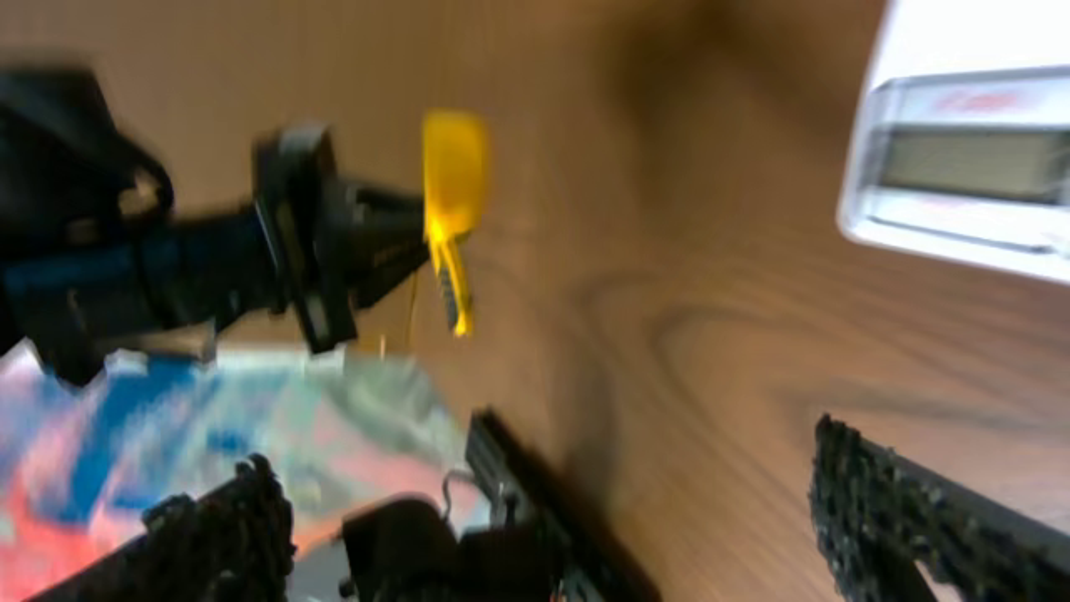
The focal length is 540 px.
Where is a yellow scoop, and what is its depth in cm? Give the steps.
Position in the image: (455, 132)
Endpoints: (425, 223), (477, 223)
Size in the image = 477 - 425 = 52 px
Actual size ≈ 2.6 cm
Distance from the camera = focal length * actual size / size in the image = 540 * 2.6 / 52 = 27.0 cm
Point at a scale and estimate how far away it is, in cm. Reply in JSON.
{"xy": [957, 184], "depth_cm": 18.8}
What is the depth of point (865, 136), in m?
0.22
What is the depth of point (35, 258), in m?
0.22
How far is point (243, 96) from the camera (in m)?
0.73
